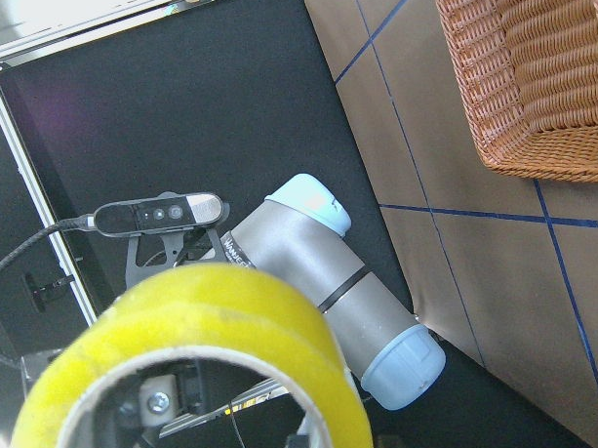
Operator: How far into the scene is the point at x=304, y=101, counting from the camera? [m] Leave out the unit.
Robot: 1.41
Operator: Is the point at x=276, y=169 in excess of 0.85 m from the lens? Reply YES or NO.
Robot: YES.
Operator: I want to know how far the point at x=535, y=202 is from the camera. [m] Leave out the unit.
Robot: 0.64
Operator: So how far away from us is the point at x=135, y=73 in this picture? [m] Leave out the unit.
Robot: 1.36
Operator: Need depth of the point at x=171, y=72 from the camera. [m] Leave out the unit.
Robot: 1.37
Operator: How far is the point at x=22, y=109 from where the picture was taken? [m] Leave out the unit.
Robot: 1.34
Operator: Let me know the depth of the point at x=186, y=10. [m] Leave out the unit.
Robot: 1.35
